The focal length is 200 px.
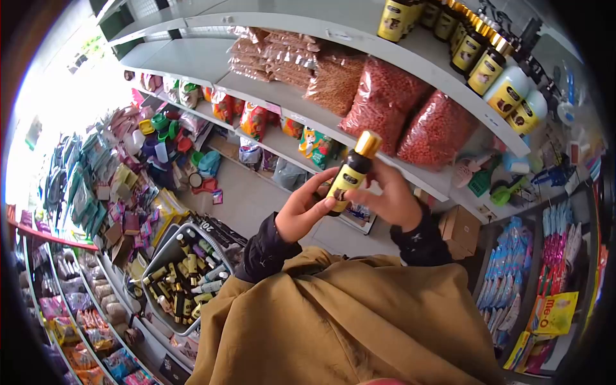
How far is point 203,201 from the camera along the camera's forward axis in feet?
4.308

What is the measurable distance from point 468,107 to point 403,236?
0.256 metres

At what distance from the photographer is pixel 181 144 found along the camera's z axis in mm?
1232

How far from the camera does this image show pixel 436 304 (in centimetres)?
19.5

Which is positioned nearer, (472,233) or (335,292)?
(335,292)

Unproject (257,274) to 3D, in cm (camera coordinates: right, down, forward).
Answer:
(-8.6, 12.3, 29.6)

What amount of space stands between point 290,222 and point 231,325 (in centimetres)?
16.4

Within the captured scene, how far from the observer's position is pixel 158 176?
1.107m

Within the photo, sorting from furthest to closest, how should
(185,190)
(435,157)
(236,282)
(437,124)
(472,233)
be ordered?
1. (185,190)
2. (472,233)
3. (435,157)
4. (437,124)
5. (236,282)

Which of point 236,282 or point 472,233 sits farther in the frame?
point 472,233

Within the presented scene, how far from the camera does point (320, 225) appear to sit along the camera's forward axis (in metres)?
1.322

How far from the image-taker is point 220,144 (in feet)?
4.484

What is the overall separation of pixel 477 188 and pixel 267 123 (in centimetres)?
104.9

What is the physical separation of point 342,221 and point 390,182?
1.062m

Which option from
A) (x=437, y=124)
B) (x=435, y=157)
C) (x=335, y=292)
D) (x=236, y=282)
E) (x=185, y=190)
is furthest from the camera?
(x=185, y=190)

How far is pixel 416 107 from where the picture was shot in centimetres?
42.3

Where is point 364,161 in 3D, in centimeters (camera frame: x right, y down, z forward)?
(6.9, -4.8, 25.0)

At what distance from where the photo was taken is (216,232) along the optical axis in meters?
0.787

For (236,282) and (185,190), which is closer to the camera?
(236,282)

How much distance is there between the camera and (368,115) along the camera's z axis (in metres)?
0.443

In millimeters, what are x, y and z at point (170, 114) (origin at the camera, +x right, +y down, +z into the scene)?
(-1079, -649, 1140)

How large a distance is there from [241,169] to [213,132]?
401 mm

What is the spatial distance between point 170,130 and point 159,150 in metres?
0.161
